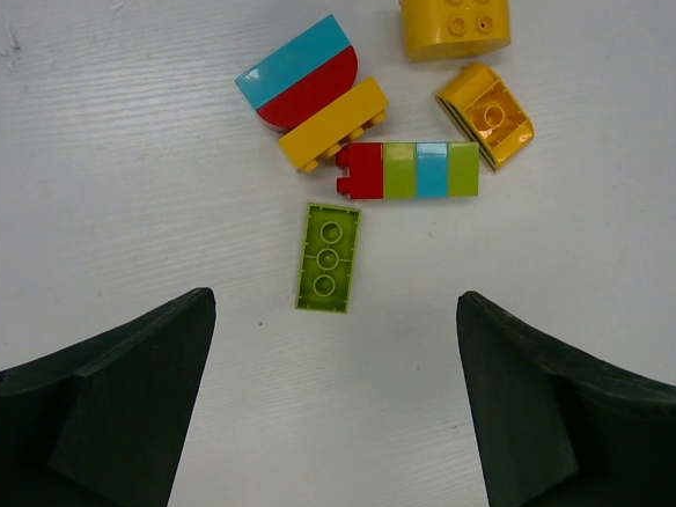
To keep away from the lime-green brick at x=401, y=176, should the gripper head left or head right? Format: JSON -> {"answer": "left"}
Do the gripper's fingertips sit more than 7 cm away from the green brick at x=328, y=252, measured in a straight line? Format: JSON -> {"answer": true}
Does forward motion of 7 cm put the gripper's fingertips on the near side of the point level with the lime-green brick at x=401, y=176? Format: JSON -> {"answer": true}
